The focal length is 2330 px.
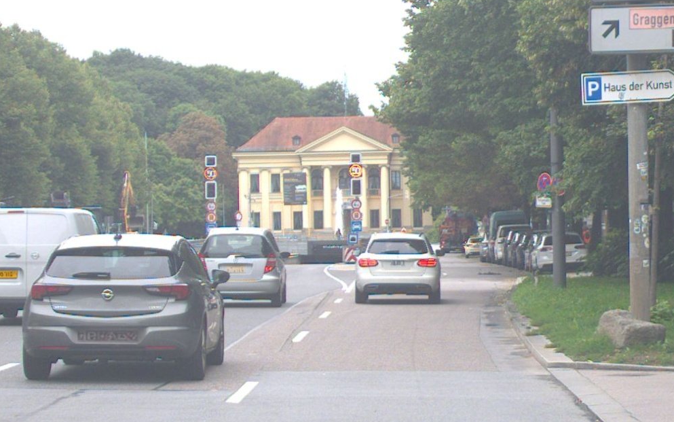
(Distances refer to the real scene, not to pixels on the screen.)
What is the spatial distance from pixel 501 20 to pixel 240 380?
20423 mm

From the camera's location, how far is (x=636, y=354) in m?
25.0

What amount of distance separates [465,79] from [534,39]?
9.98 meters

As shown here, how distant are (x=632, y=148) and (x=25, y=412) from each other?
1731 centimetres

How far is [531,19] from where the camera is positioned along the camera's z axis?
42.5 m

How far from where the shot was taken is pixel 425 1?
174 ft

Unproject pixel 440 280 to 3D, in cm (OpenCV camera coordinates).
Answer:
(210, 139, 4699)

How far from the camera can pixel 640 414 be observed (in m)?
19.2

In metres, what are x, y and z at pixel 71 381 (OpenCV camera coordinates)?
(-2.74, 1.74, 24.05)

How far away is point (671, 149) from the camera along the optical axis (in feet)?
111

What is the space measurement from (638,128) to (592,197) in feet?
16.5

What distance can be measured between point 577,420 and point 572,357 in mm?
7695

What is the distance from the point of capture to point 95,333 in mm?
21910

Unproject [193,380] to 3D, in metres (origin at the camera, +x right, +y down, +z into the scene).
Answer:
(-1.50, 1.75, 24.21)

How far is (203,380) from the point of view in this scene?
22360 millimetres

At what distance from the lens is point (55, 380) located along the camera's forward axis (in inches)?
887

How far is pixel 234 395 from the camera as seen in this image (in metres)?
22.0
